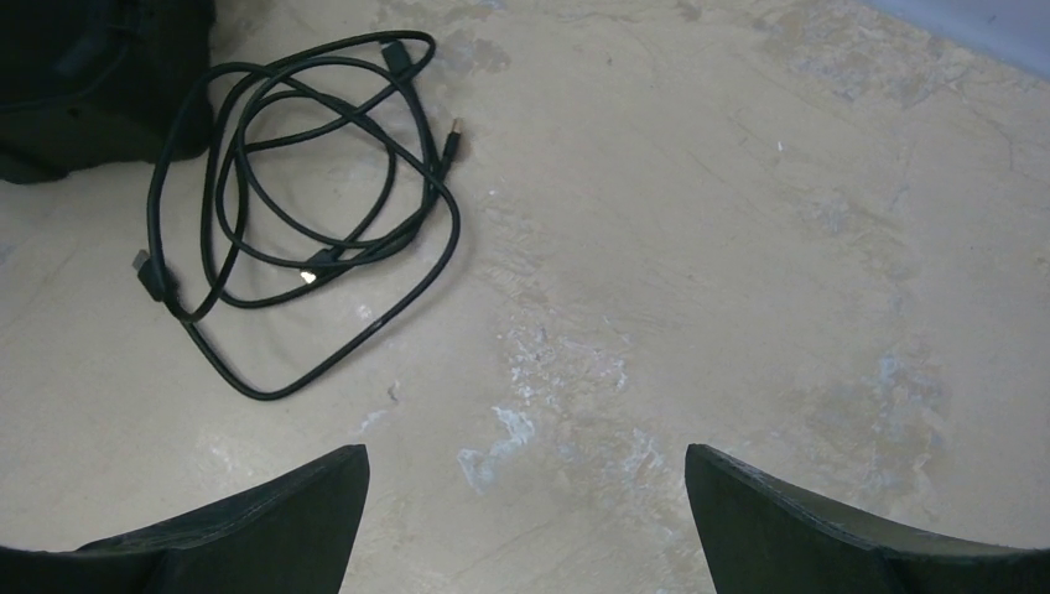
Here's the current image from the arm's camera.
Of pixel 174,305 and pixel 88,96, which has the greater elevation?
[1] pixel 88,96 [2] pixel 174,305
1
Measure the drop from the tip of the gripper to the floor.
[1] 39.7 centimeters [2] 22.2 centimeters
2
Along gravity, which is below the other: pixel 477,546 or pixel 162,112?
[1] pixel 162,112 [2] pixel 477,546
2
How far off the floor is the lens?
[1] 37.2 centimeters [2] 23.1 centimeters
1
